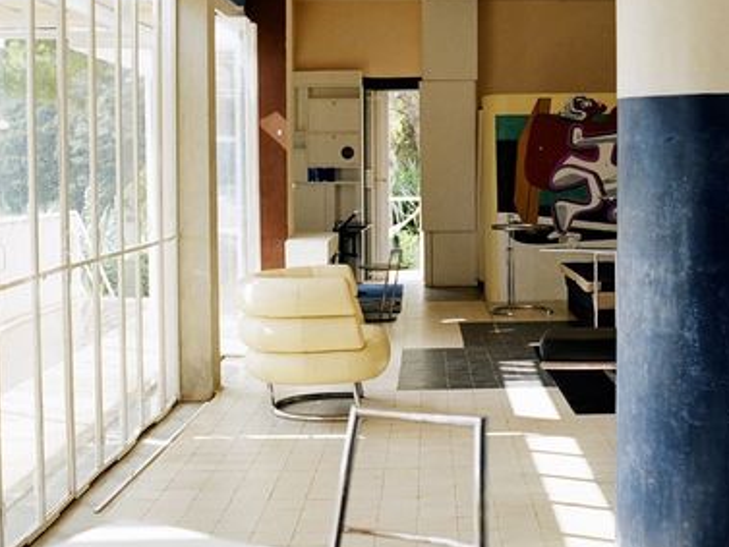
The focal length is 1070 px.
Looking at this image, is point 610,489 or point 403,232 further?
point 403,232

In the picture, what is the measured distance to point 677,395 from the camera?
4.08 m

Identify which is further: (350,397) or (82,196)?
(350,397)

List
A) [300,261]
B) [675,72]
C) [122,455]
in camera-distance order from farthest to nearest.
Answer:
1. [300,261]
2. [122,455]
3. [675,72]

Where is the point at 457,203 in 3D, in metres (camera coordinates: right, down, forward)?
(1.19, -0.90, 13.70)

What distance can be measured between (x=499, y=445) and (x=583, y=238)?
234 inches

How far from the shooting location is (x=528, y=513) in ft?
17.0

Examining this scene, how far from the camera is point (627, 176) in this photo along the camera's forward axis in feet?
13.9

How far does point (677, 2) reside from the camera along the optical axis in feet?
12.8

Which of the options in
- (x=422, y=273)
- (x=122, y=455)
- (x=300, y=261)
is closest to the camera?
(x=122, y=455)

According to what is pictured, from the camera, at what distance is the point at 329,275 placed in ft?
23.7

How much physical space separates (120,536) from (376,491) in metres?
3.34

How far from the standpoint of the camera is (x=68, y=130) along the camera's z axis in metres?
5.29

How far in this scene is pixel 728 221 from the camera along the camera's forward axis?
155 inches

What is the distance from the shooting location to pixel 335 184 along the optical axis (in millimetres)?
13771

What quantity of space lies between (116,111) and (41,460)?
2.11 metres

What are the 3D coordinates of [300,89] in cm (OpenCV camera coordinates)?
(-80, -233, 1361)

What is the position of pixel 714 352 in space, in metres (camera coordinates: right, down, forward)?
(1.33, 0.30, 4.01)

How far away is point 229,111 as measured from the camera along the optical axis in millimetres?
10161

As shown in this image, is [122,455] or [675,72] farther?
[122,455]

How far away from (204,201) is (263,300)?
124cm

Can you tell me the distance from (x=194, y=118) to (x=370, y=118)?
22.1ft

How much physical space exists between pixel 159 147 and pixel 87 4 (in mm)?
1873
